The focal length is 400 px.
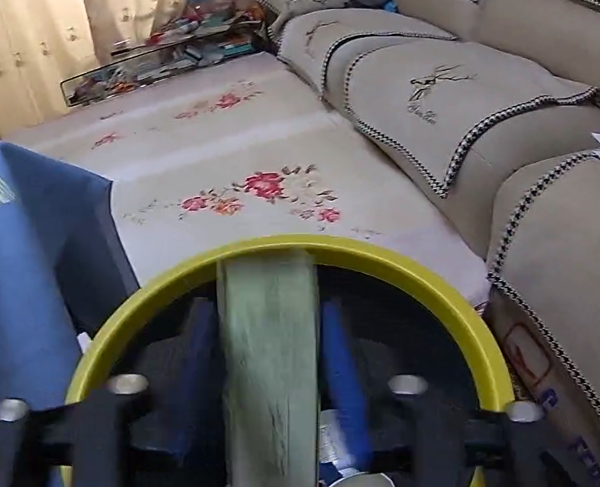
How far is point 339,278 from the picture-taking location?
0.258 m

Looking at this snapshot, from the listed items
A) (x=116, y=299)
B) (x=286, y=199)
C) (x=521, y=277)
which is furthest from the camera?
(x=286, y=199)

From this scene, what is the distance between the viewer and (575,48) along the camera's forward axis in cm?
84.1

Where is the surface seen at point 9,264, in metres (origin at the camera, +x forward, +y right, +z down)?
(0.241, -0.220, 0.020)

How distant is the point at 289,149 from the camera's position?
4.229 feet

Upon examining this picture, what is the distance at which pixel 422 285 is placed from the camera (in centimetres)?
22.3

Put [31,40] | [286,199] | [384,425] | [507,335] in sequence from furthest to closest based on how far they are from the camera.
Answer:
[31,40]
[286,199]
[507,335]
[384,425]

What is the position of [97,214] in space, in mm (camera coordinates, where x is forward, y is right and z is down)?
(438, -247, -33)

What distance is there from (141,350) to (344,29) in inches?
55.15

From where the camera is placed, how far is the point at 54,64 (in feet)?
6.907

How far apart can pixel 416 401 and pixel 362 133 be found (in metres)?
1.316

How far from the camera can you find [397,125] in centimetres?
96.5

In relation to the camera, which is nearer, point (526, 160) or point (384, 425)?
point (384, 425)

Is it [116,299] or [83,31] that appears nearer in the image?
[116,299]

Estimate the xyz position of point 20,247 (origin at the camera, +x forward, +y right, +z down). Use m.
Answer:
(0.259, -0.222, 0.007)

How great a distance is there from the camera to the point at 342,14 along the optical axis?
1.427 meters

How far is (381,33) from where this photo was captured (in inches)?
50.01

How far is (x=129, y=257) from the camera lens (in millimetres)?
992

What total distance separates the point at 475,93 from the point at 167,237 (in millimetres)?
866

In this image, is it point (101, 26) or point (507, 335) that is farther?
point (101, 26)

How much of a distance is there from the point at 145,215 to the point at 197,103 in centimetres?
81.6

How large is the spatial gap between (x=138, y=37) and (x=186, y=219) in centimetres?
191.9

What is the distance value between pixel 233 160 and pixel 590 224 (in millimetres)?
1071
